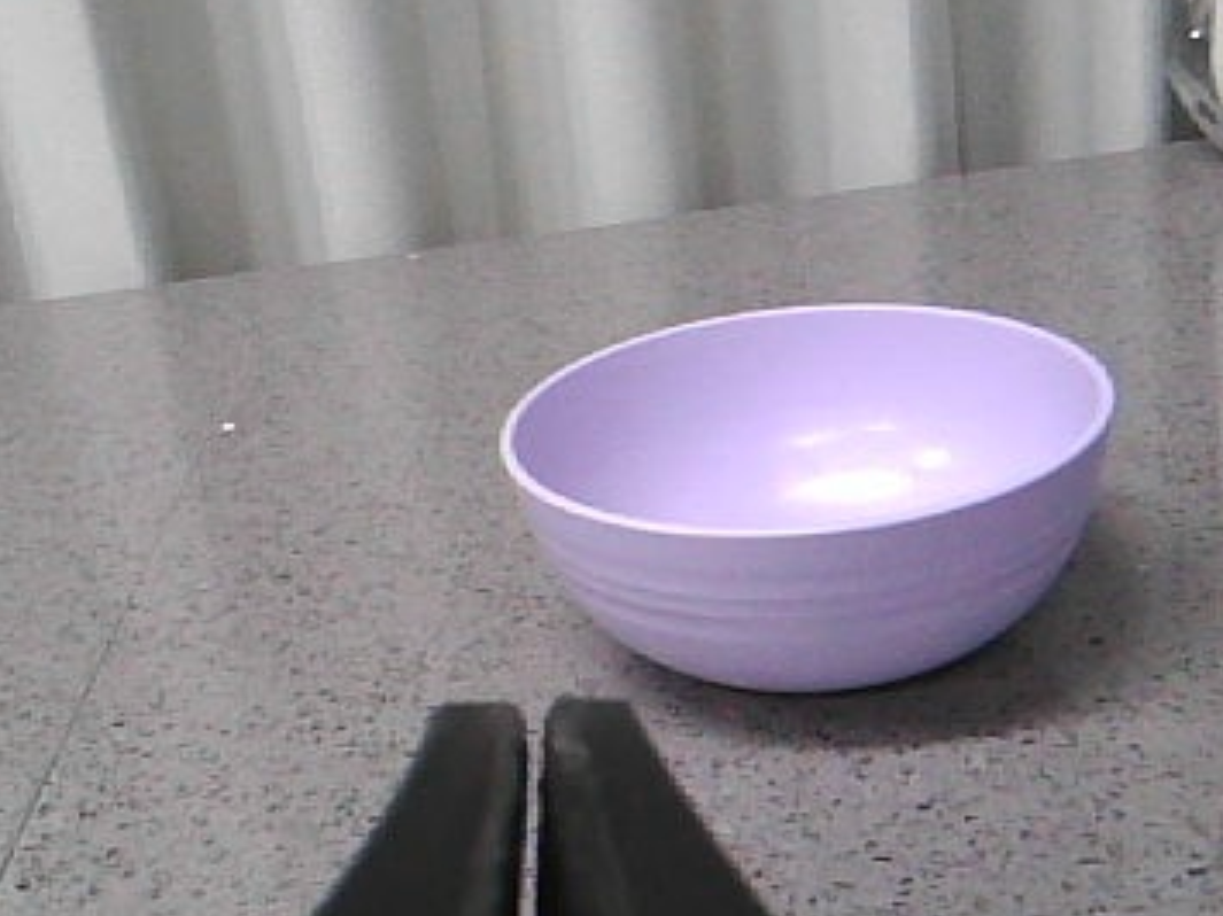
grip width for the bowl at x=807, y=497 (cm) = 12
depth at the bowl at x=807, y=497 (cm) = 44
